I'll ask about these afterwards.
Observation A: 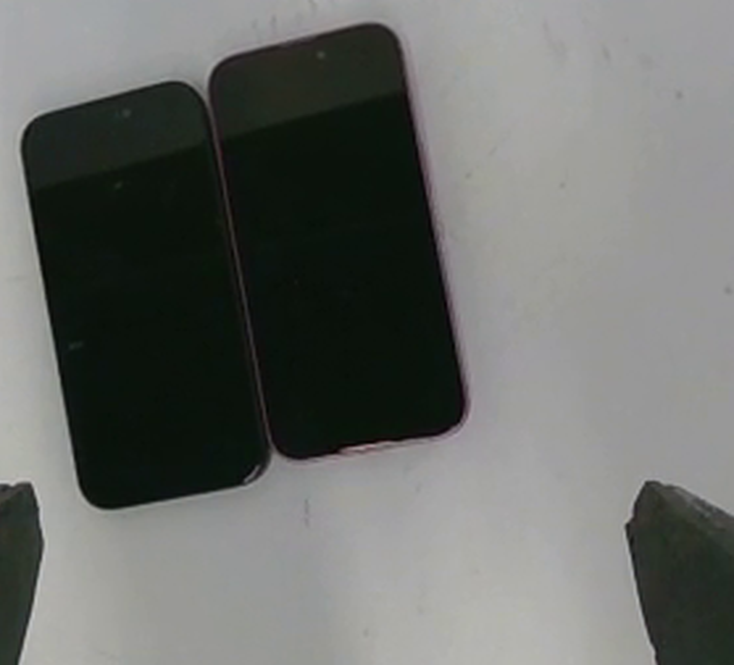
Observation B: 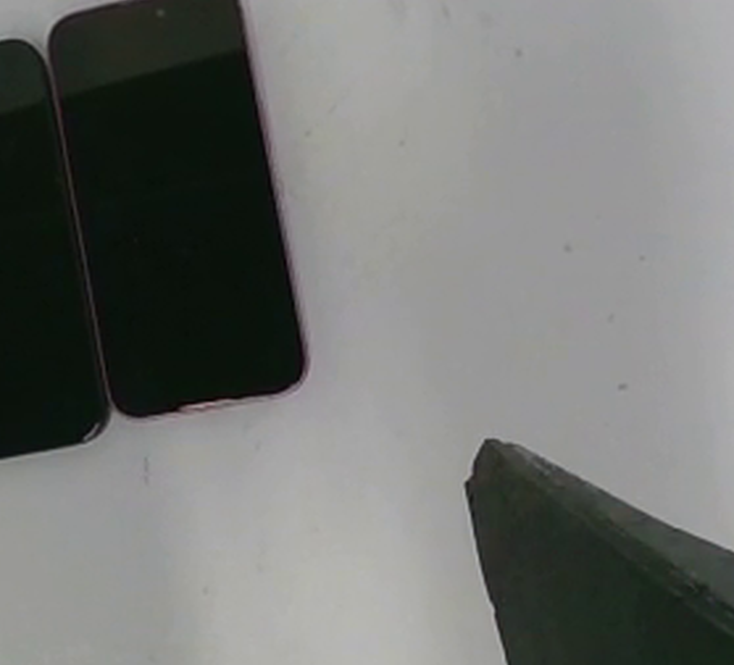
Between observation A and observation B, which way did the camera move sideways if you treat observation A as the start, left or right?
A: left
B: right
B: right
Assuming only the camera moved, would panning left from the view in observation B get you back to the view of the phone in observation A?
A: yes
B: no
A: yes
